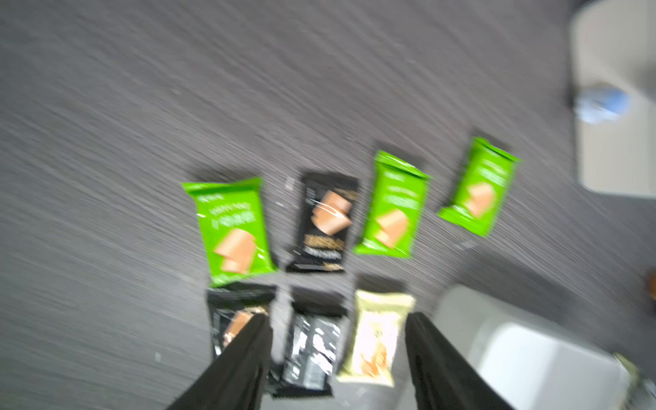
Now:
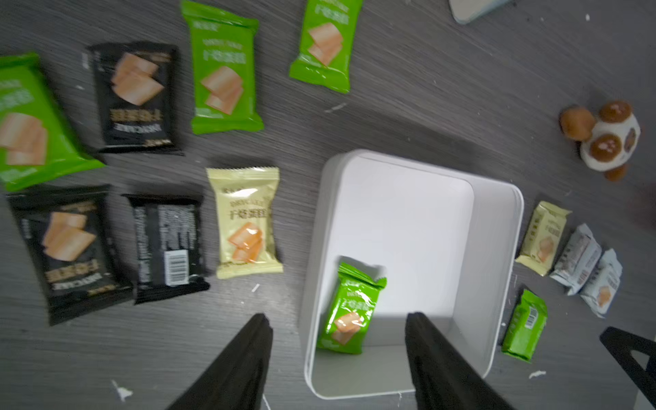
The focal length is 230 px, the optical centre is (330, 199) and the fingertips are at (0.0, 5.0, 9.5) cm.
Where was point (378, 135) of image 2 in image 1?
[492, 272]
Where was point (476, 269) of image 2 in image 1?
out of view
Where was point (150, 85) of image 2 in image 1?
[342, 221]
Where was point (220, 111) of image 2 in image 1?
[384, 245]
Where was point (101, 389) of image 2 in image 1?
out of view
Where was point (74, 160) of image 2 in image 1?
[265, 270]
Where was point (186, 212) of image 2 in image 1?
[332, 323]
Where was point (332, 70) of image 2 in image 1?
[478, 221]
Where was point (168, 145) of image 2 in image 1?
[341, 269]
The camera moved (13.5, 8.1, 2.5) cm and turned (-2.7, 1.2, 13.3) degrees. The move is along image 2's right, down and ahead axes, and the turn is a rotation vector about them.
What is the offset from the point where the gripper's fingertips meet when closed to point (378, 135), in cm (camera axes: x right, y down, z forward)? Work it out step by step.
Match in image 1: (492, 272)
Lens distortion: small
Corrected for the turn = (492, 272) rotated by (2.7, -1.2, -13.3) degrees = (494, 222)
Parallax in x = 494 - 378 = 116 px
Pixels from centre = 494 - 330 = 164 px
Depth = (focal length * move right - pixels from centre * move ahead) / parallax = (230 * 13.5 - 164 * 2.5) / 116 = (3105 - 410) / 116 = 2695 / 116 = 23.2 cm
Right of the camera: about 4.9 cm
Down from the camera: about -6.1 cm
Offset = (right, down, depth) - fingertips = (4.9, -6.1, 23.2) - (0.0, 5.0, 9.5) = (4.9, -11.1, 13.7) cm
Is that point where the fingertips would close? no
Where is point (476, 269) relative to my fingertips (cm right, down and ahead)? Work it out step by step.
Match in image 1: out of view, so can't triangulate
Depth: about 25.3 cm
Right of the camera: about 16.2 cm
Down from the camera: about 7.2 cm
Offset = (right, down, depth) - fingertips = (16.2, 7.2, 25.3) - (0.0, 5.0, 9.5) = (16.2, 2.2, 15.8) cm
Is that point where the fingertips would close? no
